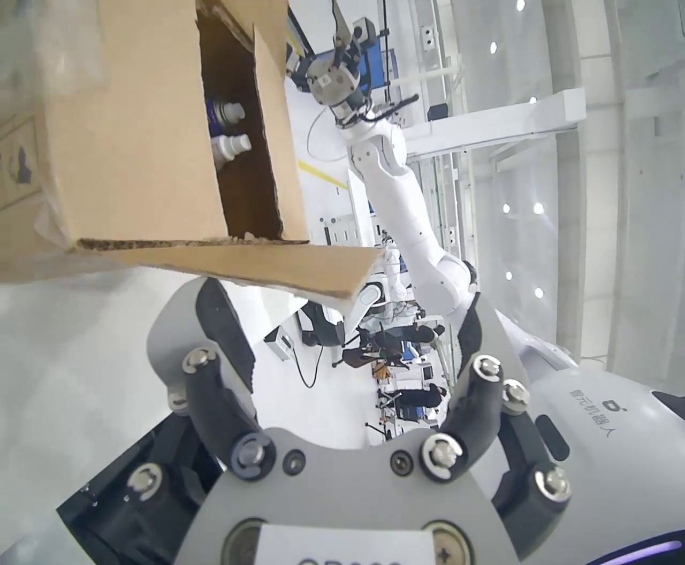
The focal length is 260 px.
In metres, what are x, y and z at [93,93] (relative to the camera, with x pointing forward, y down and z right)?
(0.115, -0.094, -0.128)

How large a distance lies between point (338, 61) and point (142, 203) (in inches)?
13.25

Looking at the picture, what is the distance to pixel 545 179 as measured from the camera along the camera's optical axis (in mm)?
6505

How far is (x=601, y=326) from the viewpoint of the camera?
4.545 meters

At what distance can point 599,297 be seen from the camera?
14.997 ft

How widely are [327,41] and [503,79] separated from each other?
19.020 ft

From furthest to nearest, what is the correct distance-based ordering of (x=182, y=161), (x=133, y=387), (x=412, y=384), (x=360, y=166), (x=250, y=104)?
1. (x=412, y=384)
2. (x=360, y=166)
3. (x=250, y=104)
4. (x=133, y=387)
5. (x=182, y=161)

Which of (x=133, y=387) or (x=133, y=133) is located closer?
(x=133, y=133)

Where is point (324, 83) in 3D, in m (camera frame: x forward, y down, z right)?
(0.362, -0.291, -0.036)

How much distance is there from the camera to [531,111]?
5.777 metres

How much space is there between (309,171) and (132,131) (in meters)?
3.092

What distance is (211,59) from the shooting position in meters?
0.291

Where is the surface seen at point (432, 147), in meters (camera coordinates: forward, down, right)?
(6.468, -3.452, 2.131)

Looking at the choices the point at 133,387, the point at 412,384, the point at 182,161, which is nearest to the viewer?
the point at 182,161

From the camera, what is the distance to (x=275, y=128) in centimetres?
29.7

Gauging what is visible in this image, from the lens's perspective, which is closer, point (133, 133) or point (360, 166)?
point (133, 133)

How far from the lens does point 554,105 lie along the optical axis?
5906 millimetres

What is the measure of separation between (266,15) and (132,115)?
291mm

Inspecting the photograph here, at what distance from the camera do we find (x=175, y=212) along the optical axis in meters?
0.163

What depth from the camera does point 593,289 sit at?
463.4 centimetres

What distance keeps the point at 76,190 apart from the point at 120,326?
203 mm

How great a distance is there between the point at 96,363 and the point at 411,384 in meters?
5.339

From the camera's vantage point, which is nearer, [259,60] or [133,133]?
[133,133]
